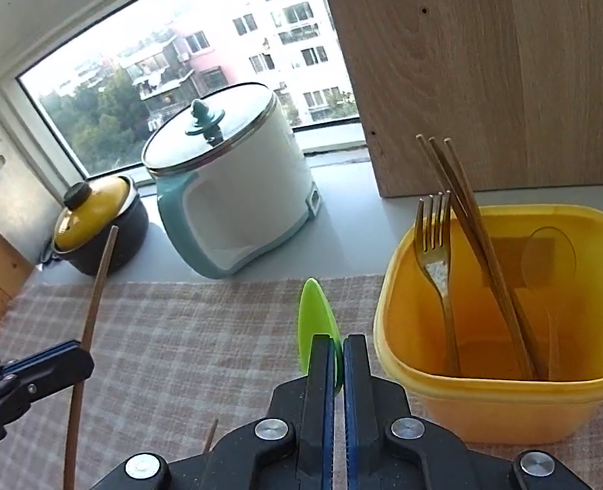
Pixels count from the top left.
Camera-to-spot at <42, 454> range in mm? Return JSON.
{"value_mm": 392}
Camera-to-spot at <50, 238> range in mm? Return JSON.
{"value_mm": 751}
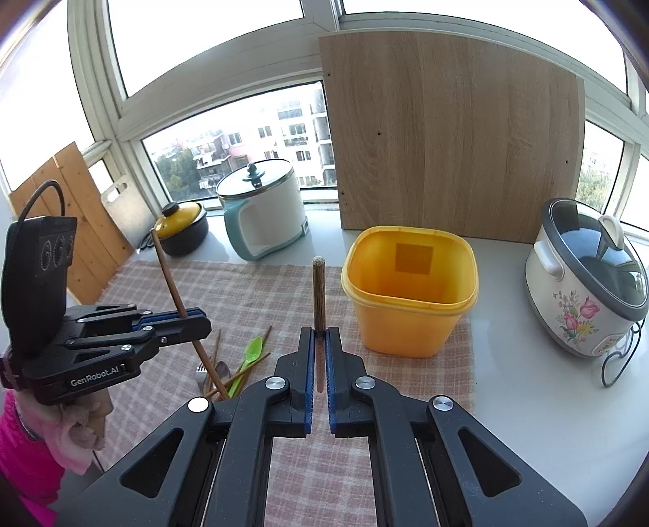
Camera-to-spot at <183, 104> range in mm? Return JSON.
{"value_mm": 449}
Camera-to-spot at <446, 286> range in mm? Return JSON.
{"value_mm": 312}
